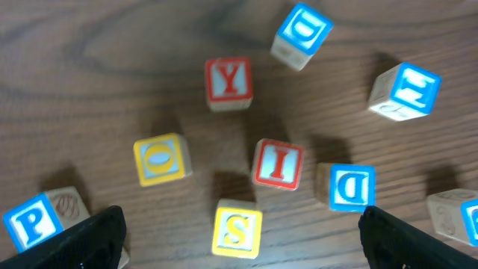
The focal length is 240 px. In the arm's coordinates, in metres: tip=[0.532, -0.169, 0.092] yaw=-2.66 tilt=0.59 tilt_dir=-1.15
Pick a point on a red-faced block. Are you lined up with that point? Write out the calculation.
Red-faced block: at (279, 155)
Going straight down, the gripper lands at: (234, 196)
Gap right in the image ~ 0.029 m
Gap up in the image ~ 0.029 m
Image right, in the arm's axes = (cos(yaw), sin(yaw)) = (cos(-2.66), sin(-2.66)) = (-0.886, -0.463)
Image up, in the arm's axes = (-sin(yaw), cos(yaw)) = (0.463, -0.886)
Move = gap right * image right + gap up * image up = 0.029 * (-0.886, -0.463) + 0.029 * (0.463, -0.886) = (-0.012, -0.039) m
Target = tip + move = (0.532, -0.169) + (-0.012, -0.039) = (0.520, -0.208) m
Length of the move = sqrt((-0.012)**2 + (-0.039)**2) = 0.041 m
Lined up (within 0.02 m)? 0.041 >= 0.02, so no
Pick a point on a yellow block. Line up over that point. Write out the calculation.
Yellow block: at (158, 153)
Going straight down, the gripper lands at: (234, 196)
Gap right in the image ~ -0.050 m
Gap up in the image ~ 0.029 m
Image right, in the arm's axes = (cos(yaw), sin(yaw)) = (cos(-2.66), sin(-2.66)) = (-0.886, -0.463)
Image up, in the arm's axes = (-sin(yaw), cos(yaw)) = (0.463, -0.886)
Move = gap right * image right + gap up * image up = -0.050 * (-0.886, -0.463) + 0.029 * (0.463, -0.886) = (0.058, -0.003) m
Target = tip + move = (0.532, -0.169) + (0.058, -0.003) = (0.590, -0.172) m
Length of the move = sqrt(0.058**2 + (-0.003)**2) = 0.058 m
Already lined up (within 0.02 m)? 0.058 >= 0.02, so no
